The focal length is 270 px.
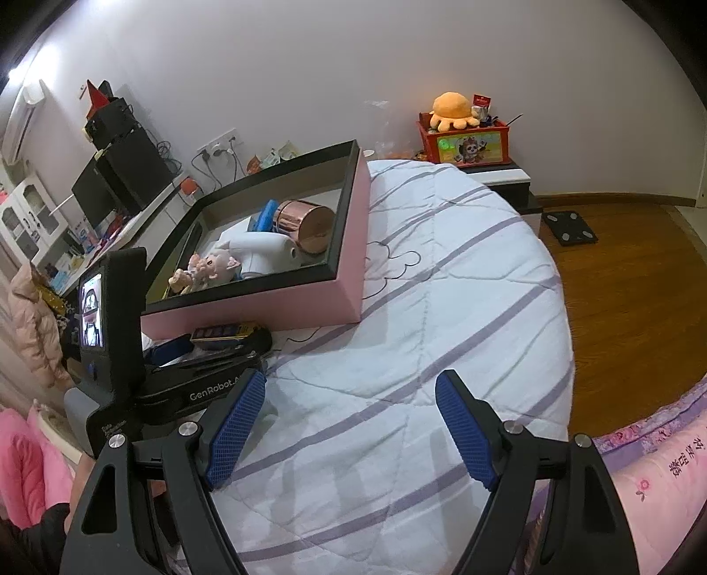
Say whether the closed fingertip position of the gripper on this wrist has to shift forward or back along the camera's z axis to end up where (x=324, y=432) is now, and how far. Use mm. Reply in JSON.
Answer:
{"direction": "forward", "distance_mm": 23}

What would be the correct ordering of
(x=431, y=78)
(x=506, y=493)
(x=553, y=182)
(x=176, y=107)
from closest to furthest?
1. (x=506, y=493)
2. (x=431, y=78)
3. (x=176, y=107)
4. (x=553, y=182)

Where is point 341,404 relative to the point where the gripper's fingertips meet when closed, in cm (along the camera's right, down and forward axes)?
(-0.5, 2.6, 3.3)

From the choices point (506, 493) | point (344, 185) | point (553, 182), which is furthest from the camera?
point (553, 182)

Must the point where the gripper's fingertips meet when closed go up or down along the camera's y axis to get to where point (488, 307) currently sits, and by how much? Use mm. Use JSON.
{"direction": "up", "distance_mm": 34}

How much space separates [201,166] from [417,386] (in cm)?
144.1

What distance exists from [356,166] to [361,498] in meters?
0.290

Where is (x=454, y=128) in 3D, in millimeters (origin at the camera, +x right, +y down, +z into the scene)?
(379, -624, 776)

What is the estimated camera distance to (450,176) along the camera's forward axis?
0.281 metres

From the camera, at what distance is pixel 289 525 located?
117mm

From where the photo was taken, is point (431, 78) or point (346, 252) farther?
point (431, 78)

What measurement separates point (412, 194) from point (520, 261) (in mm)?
145

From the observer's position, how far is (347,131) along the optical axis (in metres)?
0.998

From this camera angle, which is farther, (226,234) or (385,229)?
(226,234)

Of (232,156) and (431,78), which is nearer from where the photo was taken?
(431,78)

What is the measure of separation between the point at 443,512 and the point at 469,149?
1.050 metres

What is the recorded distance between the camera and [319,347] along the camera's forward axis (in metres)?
0.197

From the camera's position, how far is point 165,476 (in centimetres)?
5.1

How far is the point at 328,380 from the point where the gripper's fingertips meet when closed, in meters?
0.052

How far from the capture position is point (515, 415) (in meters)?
0.121

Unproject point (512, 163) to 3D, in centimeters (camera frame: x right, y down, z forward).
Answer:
(63.2, -53.8, 81.1)

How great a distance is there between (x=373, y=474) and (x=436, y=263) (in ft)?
0.521

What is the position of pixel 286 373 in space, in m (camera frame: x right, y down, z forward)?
(-0.046, 0.051, 0.191)

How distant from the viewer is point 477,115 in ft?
2.542

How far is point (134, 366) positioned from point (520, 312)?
238 millimetres

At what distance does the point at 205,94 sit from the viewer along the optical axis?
826 millimetres

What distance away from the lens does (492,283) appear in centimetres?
17.9
